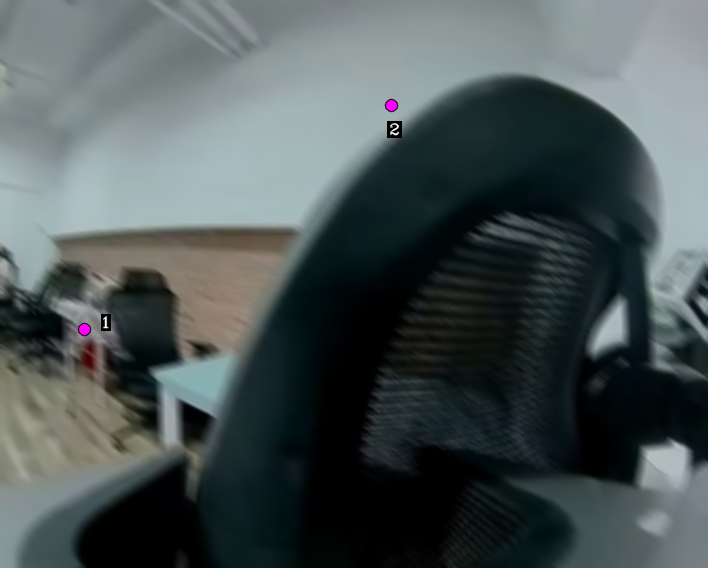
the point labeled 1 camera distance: 1.49 meters
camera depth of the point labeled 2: 1.38 meters
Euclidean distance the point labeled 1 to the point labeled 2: 2.48 meters
